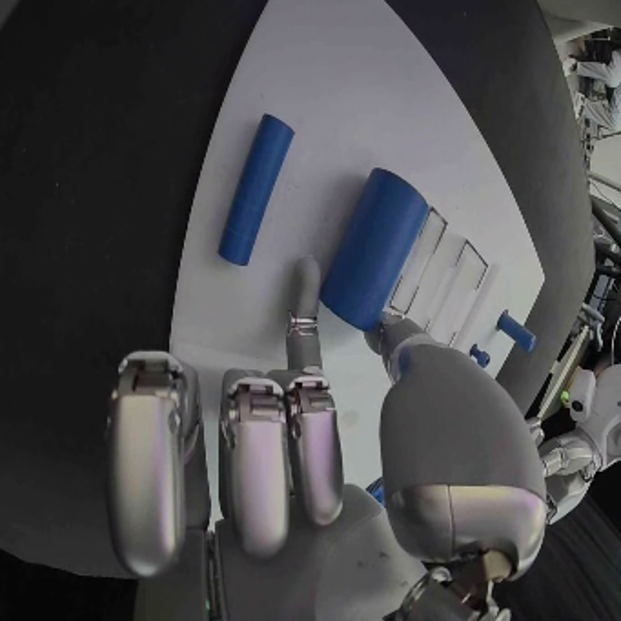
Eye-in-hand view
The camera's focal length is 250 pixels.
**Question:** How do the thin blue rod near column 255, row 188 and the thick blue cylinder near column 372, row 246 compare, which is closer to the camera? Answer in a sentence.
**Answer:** Looking at the thin blue rod near column 255, row 188 and the thick blue cylinder near column 372, row 246, what sits nearer the lens is the thin blue rod.

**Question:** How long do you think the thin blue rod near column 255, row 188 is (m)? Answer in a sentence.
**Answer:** The overall length of the thin blue rod near column 255, row 188 works out to 0.050 m.

